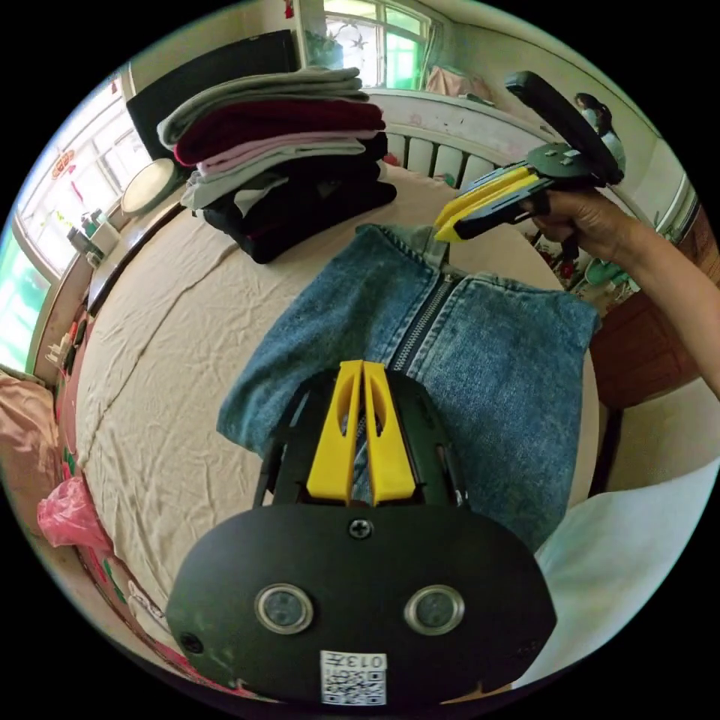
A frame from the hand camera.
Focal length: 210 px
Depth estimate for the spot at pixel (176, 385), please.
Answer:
297 mm.
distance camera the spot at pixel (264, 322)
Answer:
331 mm.
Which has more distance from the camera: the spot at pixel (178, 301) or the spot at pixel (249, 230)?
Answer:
The spot at pixel (178, 301).
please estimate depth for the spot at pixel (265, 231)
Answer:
319 mm.
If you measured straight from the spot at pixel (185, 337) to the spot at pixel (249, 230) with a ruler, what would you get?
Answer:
238 mm.
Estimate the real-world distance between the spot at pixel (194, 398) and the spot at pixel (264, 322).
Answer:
181 mm.
